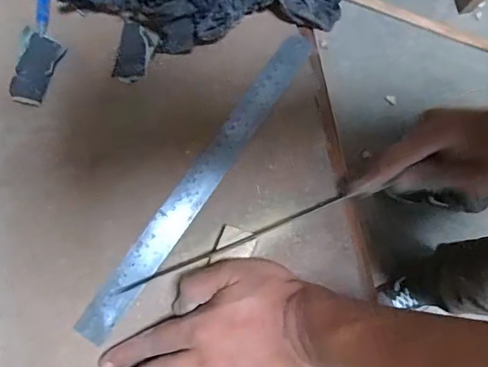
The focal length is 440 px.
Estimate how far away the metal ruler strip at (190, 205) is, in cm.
38.7
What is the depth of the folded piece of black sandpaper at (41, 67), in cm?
39.0
